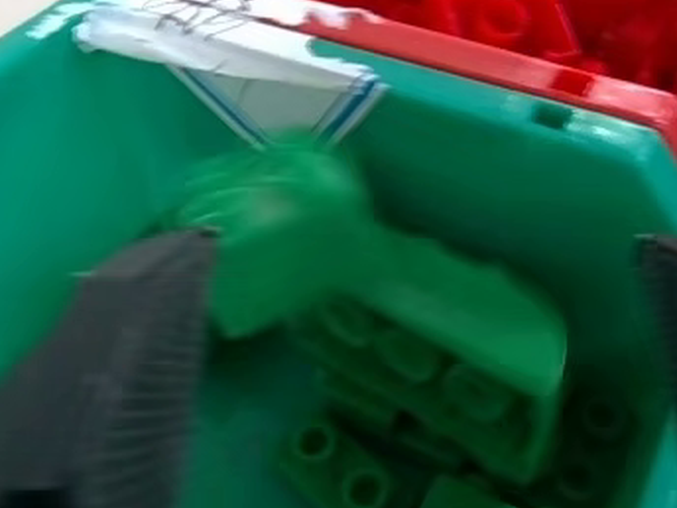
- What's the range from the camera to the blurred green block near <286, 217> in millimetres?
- About 152 mm from the camera.
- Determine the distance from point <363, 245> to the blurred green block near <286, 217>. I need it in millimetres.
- 16 mm
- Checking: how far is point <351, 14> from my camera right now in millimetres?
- 167 mm, roughly.
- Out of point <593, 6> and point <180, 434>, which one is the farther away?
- It's point <593, 6>.
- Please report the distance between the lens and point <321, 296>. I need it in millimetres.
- Maybe 158 mm.
